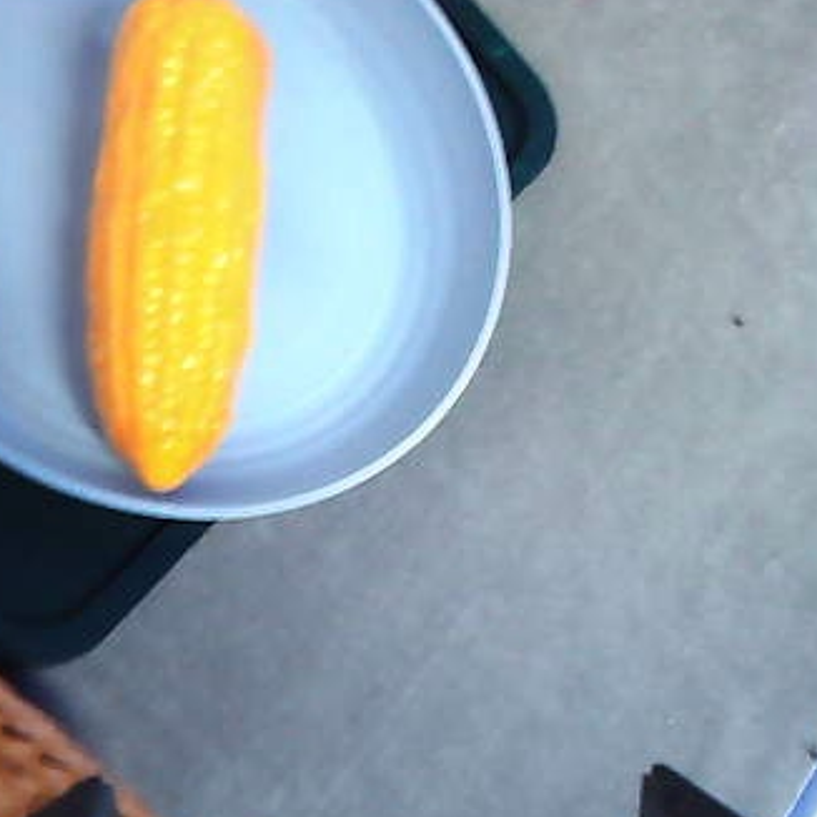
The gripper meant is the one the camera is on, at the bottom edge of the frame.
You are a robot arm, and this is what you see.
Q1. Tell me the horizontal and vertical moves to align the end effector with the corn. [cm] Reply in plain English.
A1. It needs 6 cm left and 4 cm up.

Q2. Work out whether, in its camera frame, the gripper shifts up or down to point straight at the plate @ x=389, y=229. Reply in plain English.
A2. Go up to aim at the plate.

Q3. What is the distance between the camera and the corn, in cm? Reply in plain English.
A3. Roughly 30 cm from the viewpoint.

